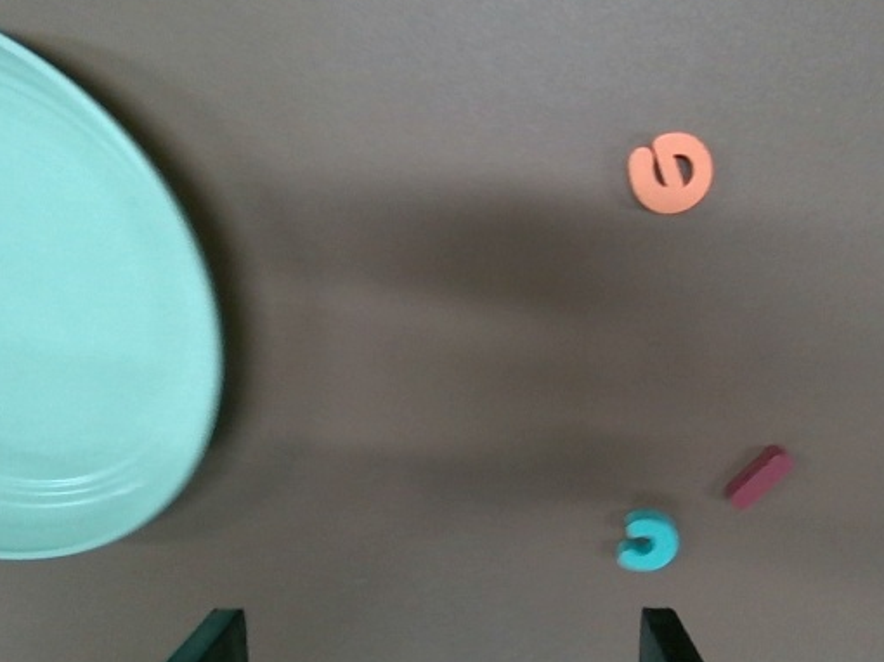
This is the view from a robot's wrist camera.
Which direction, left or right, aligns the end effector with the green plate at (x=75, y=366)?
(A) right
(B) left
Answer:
(B) left
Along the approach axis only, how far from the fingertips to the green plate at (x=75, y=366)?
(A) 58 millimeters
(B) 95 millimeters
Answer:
(B) 95 millimeters
